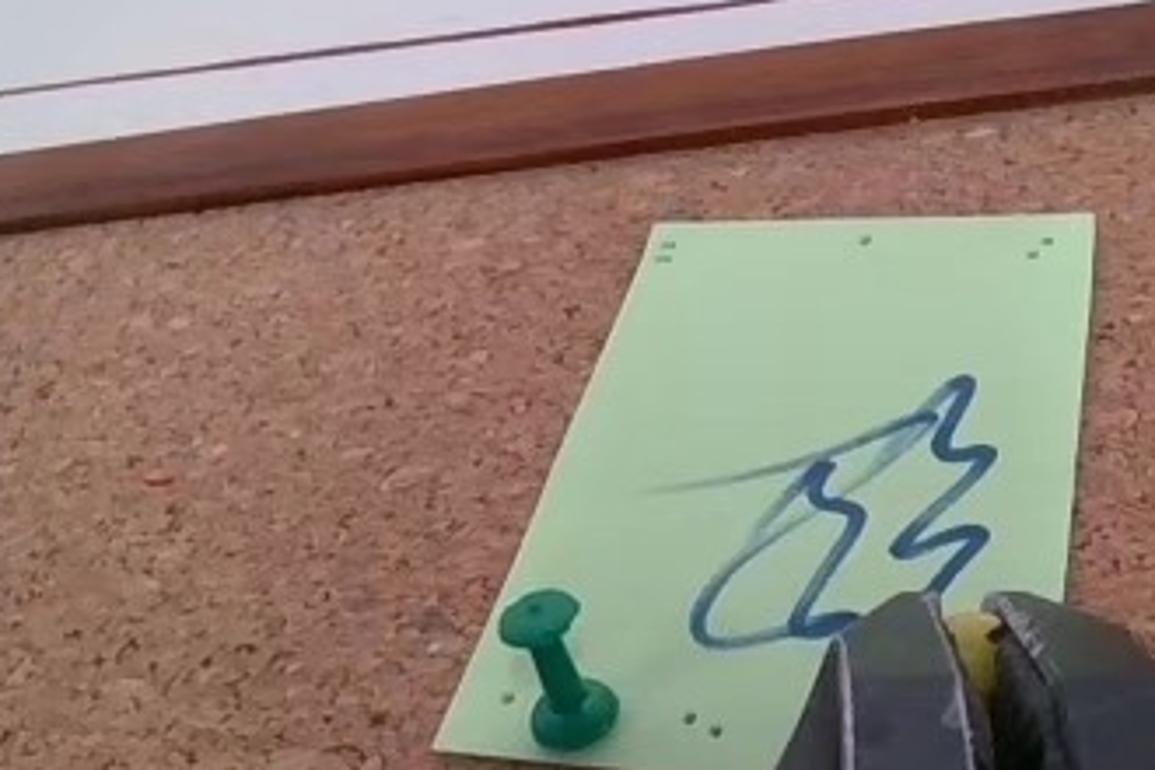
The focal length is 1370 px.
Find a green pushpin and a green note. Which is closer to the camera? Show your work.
Green pushpin: pixel (568, 684), depth ≈ 12.0 cm
Green note: pixel (824, 470), depth ≈ 14.2 cm
Comparison: 12.0 < 14.2
Answer: green pushpin
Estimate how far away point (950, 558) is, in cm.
13.1
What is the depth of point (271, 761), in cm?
12.8
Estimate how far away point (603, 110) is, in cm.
19.4
